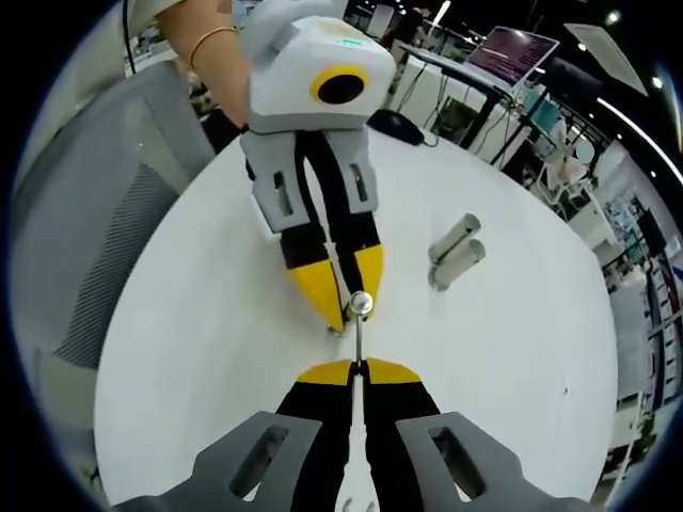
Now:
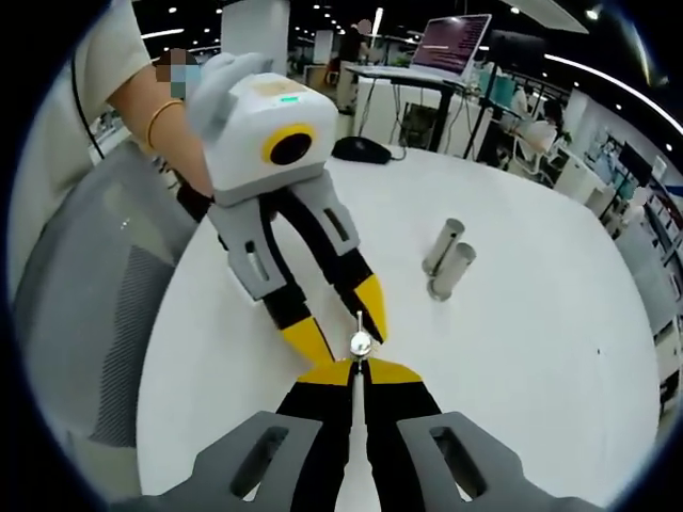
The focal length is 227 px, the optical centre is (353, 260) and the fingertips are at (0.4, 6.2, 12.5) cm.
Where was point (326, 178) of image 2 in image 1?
[362, 134]
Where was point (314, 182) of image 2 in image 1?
[350, 134]
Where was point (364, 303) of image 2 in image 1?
[360, 271]
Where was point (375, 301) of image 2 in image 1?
[373, 271]
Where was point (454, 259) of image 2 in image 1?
[463, 253]
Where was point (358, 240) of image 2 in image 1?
[375, 204]
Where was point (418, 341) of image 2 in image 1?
[407, 324]
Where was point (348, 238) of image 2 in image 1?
[366, 199]
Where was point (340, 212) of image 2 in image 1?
[366, 172]
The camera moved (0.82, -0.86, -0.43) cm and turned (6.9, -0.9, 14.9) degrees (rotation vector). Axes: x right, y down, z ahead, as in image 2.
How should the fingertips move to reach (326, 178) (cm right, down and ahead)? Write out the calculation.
Match in image 1: (362, 134)
Lens distortion: too large to triangulate
Estimated depth ≈ 14.2 cm
Right of the camera ≈ -1.8 cm
Down from the camera ≈ -5.4 cm
From the fingertips = (right, down, depth) - fingertips = (-1.8, -5.4, 14.2) - (0.4, 6.2, 12.5) = (-2.2, -11.6, 1.7) cm
Between the fingers? no
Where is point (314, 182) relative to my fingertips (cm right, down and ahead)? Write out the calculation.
Match in image 1: (350, 134)
Lens distortion: too large to triangulate
Estimated depth ≈ 13.8 cm
Right of the camera ≈ -2.5 cm
Down from the camera ≈ -5.0 cm
From the fingertips = (right, down, depth) - fingertips = (-2.5, -5.0, 13.8) - (0.4, 6.2, 12.5) = (-2.9, -11.2, 1.3) cm
Between the fingers? no
